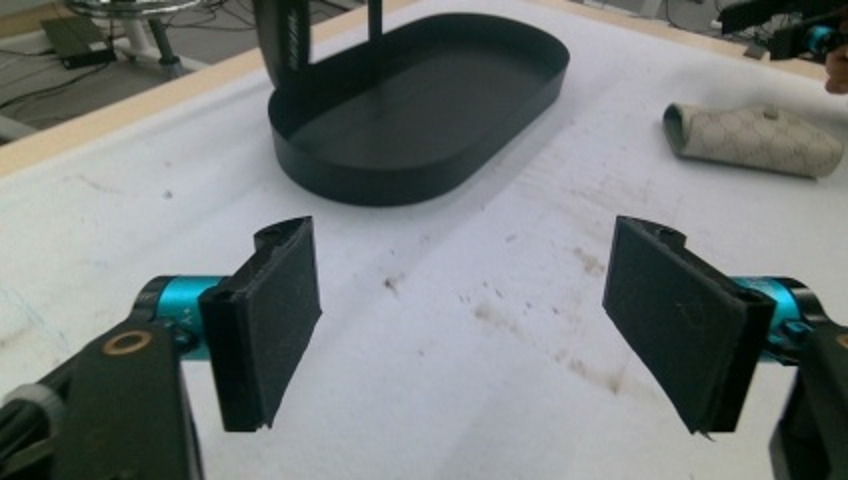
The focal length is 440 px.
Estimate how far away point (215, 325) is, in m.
0.070
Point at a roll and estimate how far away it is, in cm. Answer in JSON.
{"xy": [753, 141], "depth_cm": 32.1}
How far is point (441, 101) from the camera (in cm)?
38.3
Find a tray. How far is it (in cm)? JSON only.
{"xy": [421, 111], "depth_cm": 36.8}
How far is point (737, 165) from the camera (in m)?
0.340
